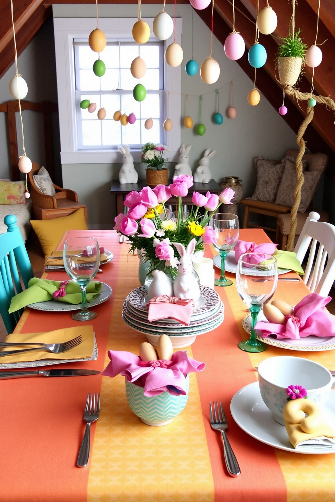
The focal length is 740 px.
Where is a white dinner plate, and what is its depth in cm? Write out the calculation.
Position in the image: (70, 305)
Edges: (26, 305), (111, 294)
Size in pixels = sqrt((111 - 26)^2 + (305 - 294)^2) = 86 px
Actual size: about 24.9 cm
Depth = focal length * actual size / size in pixels = 740 * 24.9 / 86 = 214.3 cm
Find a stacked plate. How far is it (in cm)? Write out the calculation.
Position in the image: (169, 325)
Edges: (123, 317), (222, 317)
Size in pixels = 222 - 123 = 99 px
Actual size: about 25.2 cm
Depth = focal length * actual size / size in pixels = 740 * 25.2 / 99 = 188.4 cm
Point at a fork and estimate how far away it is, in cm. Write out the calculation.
Position in the image: (227, 448)
Edges: (213, 401), (235, 476)
Size in pixels = sqrt((235 - 213)^2 + (476 - 401)^2) = 78 px
Actual size: about 16.1 cm
Depth = focal length * actual size / size in pixels = 740 * 16.1 / 78 = 152.7 cm
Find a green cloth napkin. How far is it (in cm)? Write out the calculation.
Position in the image: (49, 290)
Edges: (11, 299), (100, 288)
Size in pixels = sqrt((100 - 11)^2 + (299 - 288)^2) = 90 px
Actual size: about 26.3 cm
Depth = focal length * actual size / size in pixels = 740 * 26.3 / 90 = 216.2 cm
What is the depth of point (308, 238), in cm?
270.5
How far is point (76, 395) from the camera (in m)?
1.70
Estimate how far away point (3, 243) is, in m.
2.43
